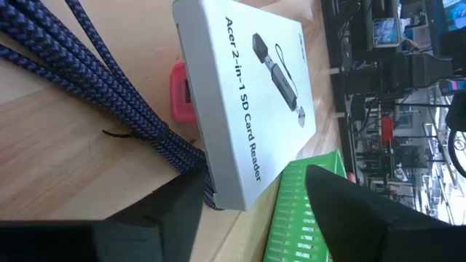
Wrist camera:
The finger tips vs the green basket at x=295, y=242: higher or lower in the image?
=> Higher
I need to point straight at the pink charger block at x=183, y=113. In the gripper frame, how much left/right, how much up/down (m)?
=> 0.037 metres to the left, 0.022 metres up
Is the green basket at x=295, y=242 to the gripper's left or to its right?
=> Right
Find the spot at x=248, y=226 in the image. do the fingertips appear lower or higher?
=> Higher
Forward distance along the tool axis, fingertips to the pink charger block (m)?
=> 0.023 metres
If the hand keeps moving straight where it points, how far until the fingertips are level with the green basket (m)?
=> 0.059 metres
